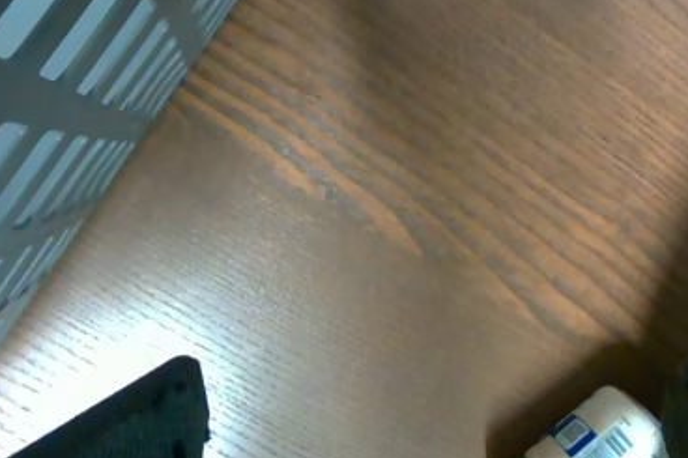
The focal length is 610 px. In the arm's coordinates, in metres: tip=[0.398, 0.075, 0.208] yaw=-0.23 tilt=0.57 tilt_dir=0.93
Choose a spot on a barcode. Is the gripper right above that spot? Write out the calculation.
Barcode: pixel (610, 445)
Spot straight below the gripper: (319, 267)
Error right in the picture ≈ 0.130 m
Error up in the picture ≈ -0.077 m
Picture right, in the arm's axes = (cos(yaw), sin(yaw)) = (cos(-0.23), sin(-0.23)) = (0.974, -0.228)
Picture up, in the arm's axes = (-sin(yaw), cos(yaw)) = (0.228, 0.974)
Move = error right · picture right + error up · picture up = 0.130 · (0.974, -0.228) + (-0.077) · (0.228, 0.974) = (0.109, -0.105) m
Target = tip + move = (0.398, 0.075) + (0.109, -0.105) = (0.507, -0.030) m
Distance to move = √(0.109² + (-0.105)²) = 0.151 m
Lined up (within 0.02 m)? 0.151 ≥ 0.02, so no
